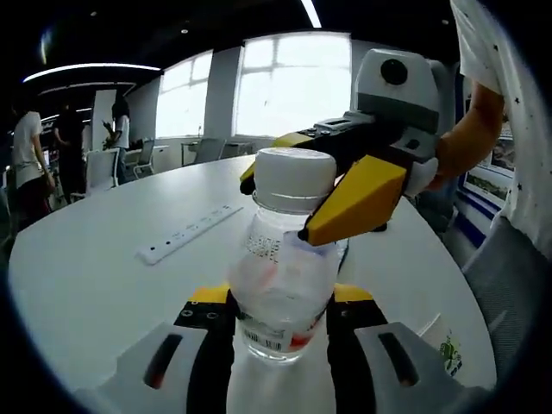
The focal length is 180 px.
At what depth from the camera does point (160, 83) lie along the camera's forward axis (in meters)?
2.89

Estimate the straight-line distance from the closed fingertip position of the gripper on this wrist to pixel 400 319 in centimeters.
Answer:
19.7

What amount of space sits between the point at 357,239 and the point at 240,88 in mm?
3009

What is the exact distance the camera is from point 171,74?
2.78 metres

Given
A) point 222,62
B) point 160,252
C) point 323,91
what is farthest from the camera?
point 222,62

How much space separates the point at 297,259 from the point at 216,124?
318.5cm

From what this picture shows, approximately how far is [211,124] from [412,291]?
10.732ft

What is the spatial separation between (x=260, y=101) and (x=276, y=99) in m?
0.26

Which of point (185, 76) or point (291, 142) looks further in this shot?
point (185, 76)

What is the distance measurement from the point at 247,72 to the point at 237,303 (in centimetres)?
321.7

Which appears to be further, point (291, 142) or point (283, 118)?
point (283, 118)

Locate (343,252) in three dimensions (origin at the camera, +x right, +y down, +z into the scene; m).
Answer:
(0.113, 0.083, 0.307)

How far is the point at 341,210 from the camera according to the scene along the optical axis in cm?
6.4

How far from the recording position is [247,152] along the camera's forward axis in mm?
2528

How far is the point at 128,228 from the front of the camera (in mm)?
300

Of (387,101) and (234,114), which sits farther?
(234,114)

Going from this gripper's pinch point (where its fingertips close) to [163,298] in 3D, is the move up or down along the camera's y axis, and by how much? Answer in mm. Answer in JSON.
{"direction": "down", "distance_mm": 69}

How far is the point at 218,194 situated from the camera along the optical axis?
0.56m

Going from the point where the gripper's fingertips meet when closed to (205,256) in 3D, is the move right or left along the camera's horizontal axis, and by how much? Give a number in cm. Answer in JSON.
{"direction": "left", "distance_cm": 12.1}

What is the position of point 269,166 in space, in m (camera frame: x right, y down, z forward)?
(-0.004, -0.015, 0.067)

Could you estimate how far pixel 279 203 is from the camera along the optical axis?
2.76 inches

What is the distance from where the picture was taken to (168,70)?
276.7cm

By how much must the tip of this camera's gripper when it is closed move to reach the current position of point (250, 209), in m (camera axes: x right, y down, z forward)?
(-0.077, -0.042, 0.345)

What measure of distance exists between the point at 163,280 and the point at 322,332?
221 millimetres

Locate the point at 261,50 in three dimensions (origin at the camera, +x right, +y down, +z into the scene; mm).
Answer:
(-311, -2517, 2135)

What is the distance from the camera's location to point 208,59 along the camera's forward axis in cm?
244.1

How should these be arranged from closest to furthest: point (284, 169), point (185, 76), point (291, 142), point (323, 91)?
point (284, 169)
point (291, 142)
point (323, 91)
point (185, 76)
